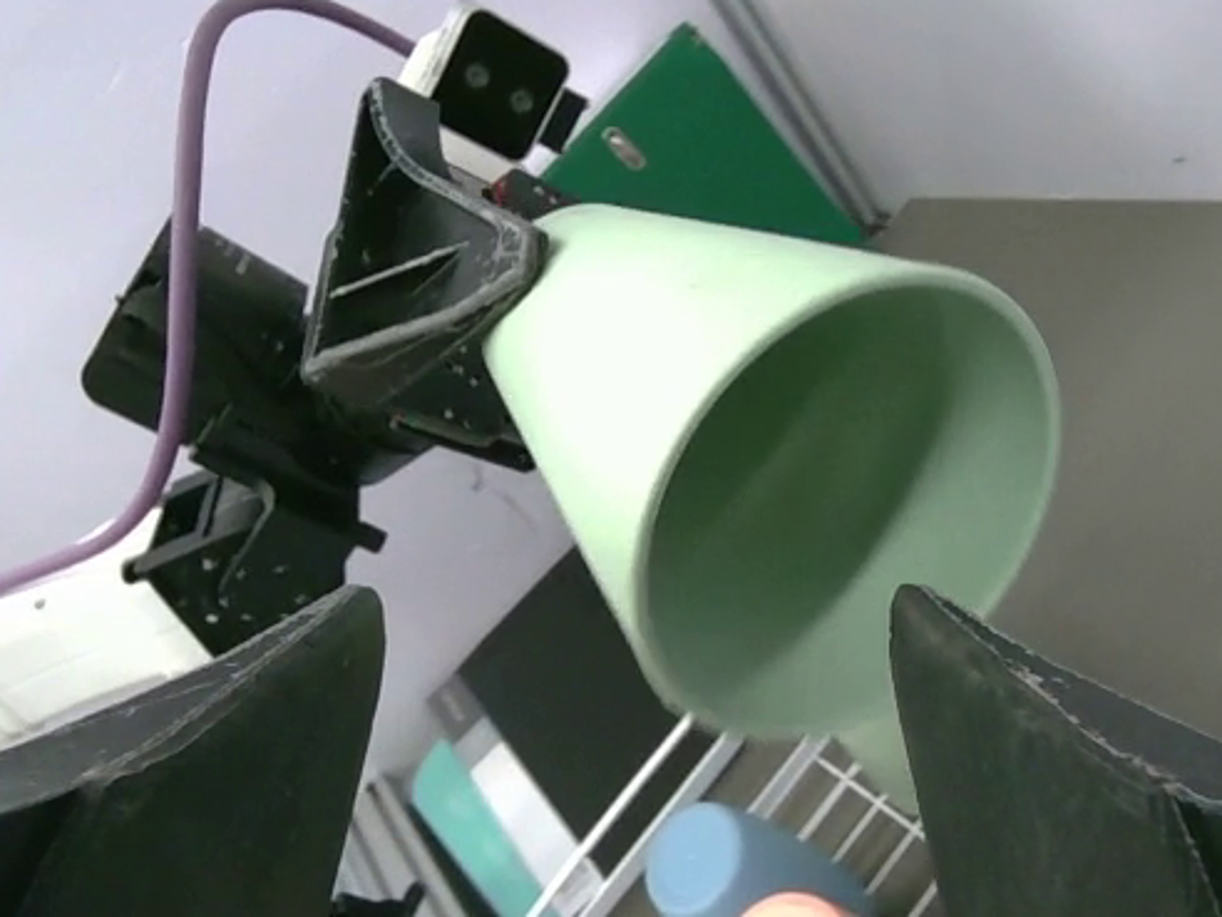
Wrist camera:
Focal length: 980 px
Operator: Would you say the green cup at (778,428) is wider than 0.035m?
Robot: yes
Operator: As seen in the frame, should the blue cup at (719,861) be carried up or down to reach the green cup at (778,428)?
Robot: up
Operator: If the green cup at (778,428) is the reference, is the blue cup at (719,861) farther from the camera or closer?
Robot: farther
